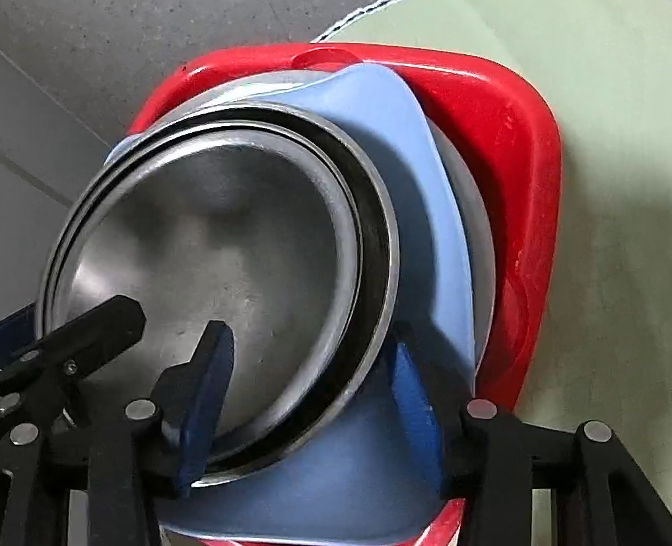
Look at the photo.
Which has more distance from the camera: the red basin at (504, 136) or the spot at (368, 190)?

red basin at (504, 136)

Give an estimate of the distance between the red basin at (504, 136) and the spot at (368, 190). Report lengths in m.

0.075

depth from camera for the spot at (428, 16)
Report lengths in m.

0.264

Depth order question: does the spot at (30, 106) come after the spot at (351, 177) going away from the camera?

yes

